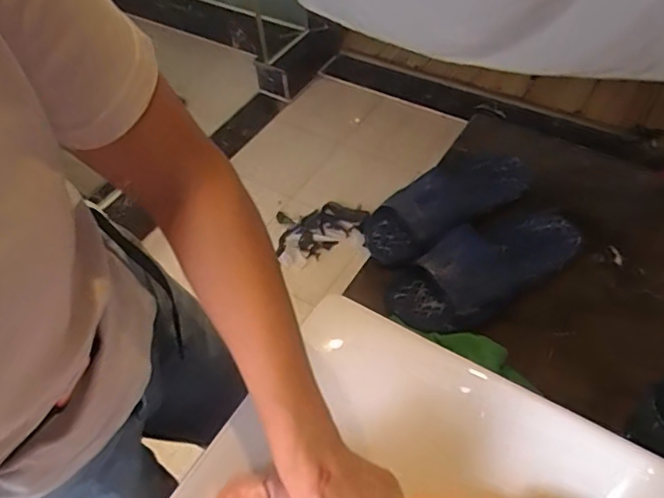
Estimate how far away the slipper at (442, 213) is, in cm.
75.9
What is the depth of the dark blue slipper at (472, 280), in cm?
67.0
